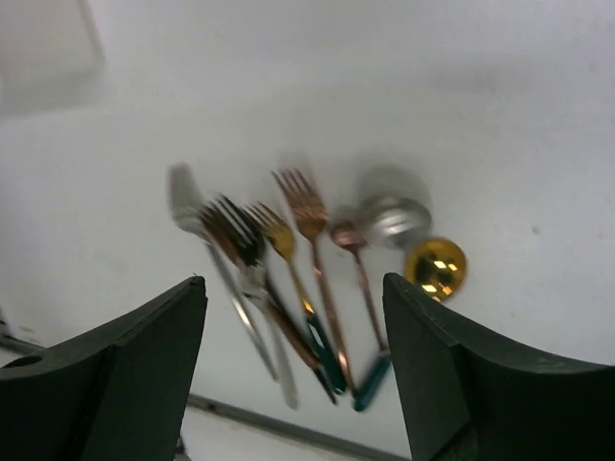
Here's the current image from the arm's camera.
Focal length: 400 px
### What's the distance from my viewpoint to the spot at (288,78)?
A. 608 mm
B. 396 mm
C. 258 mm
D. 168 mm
C. 258 mm

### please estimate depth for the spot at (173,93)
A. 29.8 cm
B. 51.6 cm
A. 29.8 cm

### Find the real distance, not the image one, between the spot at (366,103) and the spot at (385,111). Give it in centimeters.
1.3 cm.

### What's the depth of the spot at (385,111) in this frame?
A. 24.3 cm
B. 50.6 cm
A. 24.3 cm

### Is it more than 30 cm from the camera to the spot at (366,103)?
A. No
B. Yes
A. No

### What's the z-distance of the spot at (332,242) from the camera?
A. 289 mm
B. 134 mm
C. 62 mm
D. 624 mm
A. 289 mm

